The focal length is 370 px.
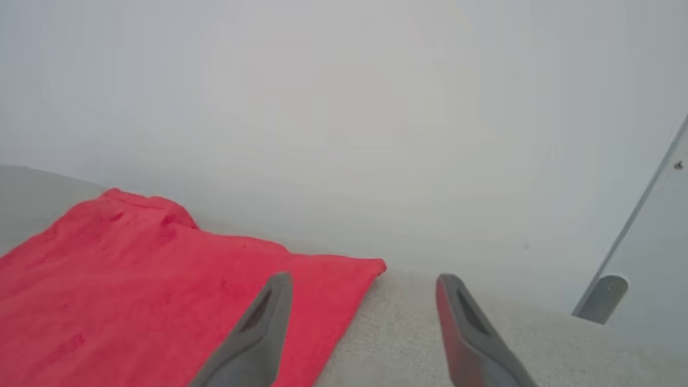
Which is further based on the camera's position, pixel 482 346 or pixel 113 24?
pixel 113 24

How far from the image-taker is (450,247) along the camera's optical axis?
0.539 m

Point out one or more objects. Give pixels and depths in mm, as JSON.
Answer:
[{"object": "metal post", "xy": [602, 298], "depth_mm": 535}]

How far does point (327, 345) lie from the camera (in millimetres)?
270

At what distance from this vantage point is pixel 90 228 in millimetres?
376

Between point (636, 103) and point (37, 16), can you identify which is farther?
point (37, 16)

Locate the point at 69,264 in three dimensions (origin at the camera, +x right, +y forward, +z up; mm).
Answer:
(-253, 339, -65)

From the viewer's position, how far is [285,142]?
545 millimetres

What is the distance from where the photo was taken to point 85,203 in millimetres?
404

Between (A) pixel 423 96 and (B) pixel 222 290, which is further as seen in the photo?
(A) pixel 423 96

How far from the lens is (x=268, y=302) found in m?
0.091

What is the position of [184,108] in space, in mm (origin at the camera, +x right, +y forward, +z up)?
(-243, 574, 128)

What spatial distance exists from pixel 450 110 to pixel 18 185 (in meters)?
0.555

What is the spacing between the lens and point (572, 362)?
0.938 feet

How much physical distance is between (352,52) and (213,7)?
18.9 centimetres

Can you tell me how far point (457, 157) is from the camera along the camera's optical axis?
471 mm

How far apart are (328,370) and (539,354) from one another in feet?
0.581

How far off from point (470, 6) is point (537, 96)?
0.123m
